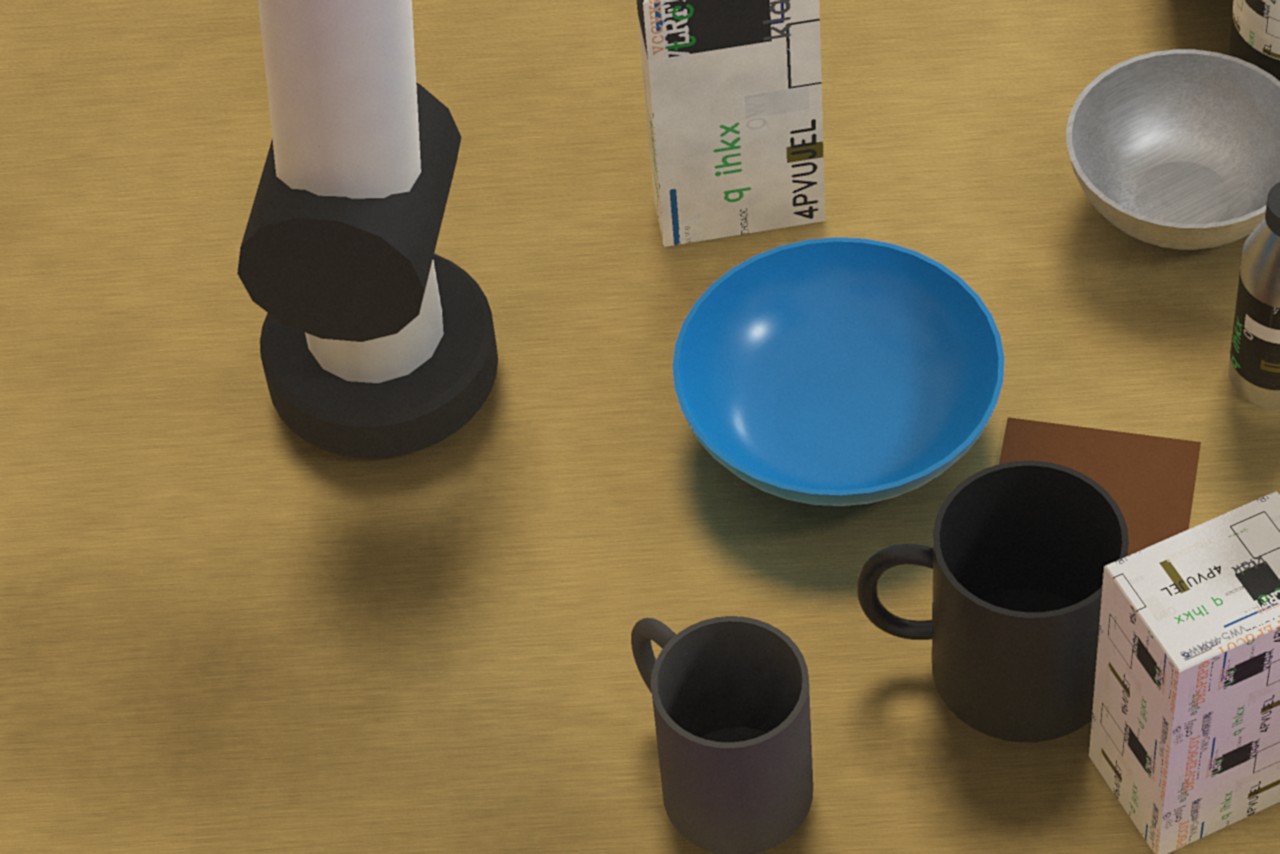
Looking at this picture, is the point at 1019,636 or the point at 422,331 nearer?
the point at 1019,636

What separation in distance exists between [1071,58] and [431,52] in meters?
0.37

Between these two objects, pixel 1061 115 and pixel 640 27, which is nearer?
pixel 640 27

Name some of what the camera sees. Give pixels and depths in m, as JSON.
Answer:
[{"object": "mug", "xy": [729, 704], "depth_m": 1.633}]

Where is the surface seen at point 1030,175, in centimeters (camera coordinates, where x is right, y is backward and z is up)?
(21.7, -186.5, 14.0)

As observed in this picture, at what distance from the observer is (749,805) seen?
1574 mm

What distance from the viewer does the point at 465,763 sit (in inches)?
64.99

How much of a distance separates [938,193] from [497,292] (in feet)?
0.82

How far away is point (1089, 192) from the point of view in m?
1.79

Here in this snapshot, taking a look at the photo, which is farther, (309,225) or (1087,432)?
(1087,432)

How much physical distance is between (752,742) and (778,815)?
2.78 inches

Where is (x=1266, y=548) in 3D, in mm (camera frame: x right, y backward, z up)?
(281, -1505, -55)

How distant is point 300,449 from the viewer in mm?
1778

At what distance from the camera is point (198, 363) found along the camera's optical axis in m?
1.82

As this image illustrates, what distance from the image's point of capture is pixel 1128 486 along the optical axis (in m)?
1.73

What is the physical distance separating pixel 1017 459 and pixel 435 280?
31.7cm

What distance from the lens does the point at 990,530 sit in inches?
64.76

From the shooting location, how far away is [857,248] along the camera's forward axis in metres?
1.78
